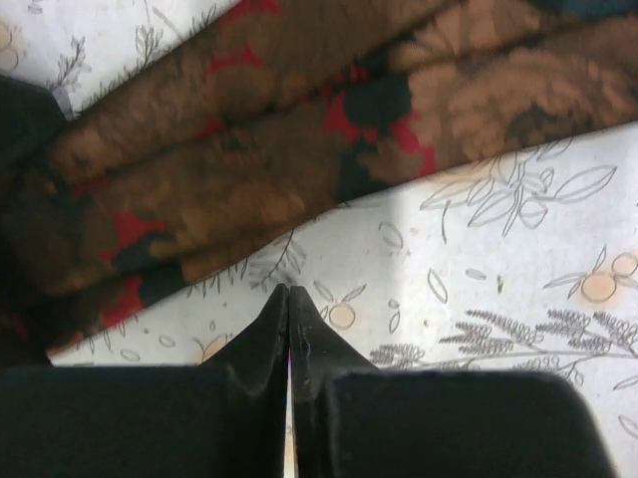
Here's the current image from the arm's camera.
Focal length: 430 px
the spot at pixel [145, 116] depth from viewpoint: 14 cm
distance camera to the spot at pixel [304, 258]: 15 cm
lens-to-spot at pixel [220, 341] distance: 16 cm
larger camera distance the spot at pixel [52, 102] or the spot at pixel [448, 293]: the spot at pixel [448, 293]
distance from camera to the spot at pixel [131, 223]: 13 cm
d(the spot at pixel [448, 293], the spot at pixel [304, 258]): 5 cm
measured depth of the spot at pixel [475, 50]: 13 cm
